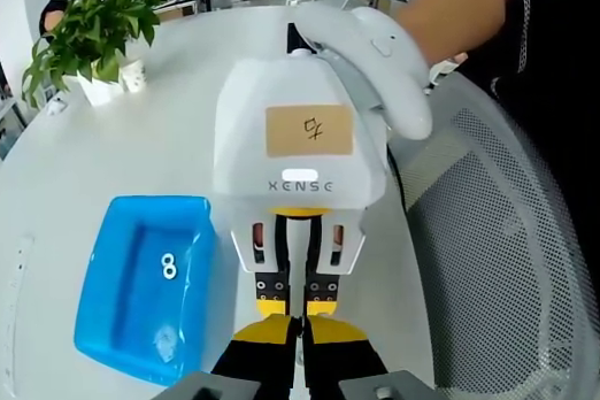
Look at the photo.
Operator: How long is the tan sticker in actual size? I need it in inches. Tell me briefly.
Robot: Roughly 1.0 inches at its longest.
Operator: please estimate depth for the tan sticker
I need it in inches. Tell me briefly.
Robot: Estimated at 2.7 inches.
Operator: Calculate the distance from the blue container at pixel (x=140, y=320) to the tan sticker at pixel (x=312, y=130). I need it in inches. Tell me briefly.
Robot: About 9.4 inches apart.
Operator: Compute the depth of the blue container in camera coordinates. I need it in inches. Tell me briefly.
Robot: 7.3 inches from the camera.
